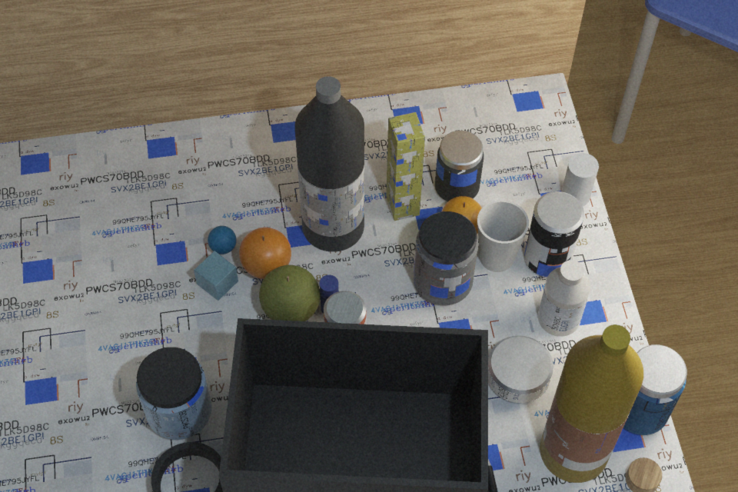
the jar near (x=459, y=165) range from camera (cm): 171
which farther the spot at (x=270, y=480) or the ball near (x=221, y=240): ball near (x=221, y=240)
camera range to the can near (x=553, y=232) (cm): 162
